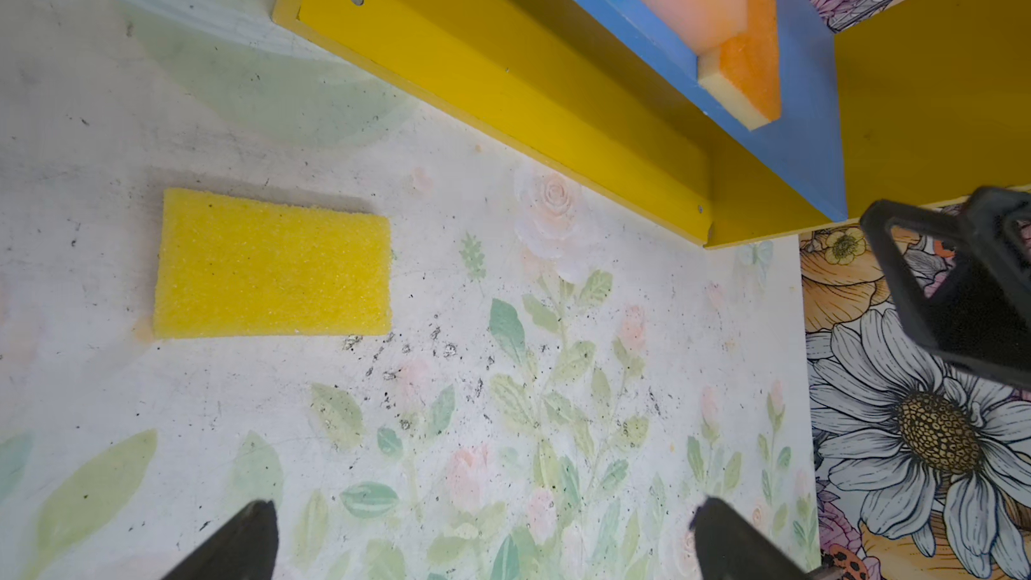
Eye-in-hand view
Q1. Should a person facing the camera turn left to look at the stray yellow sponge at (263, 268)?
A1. No.

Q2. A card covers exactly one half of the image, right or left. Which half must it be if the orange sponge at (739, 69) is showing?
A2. Left.

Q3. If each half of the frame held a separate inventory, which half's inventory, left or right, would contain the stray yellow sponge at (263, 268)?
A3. Left.

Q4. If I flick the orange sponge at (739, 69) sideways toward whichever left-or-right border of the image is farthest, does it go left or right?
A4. Left.

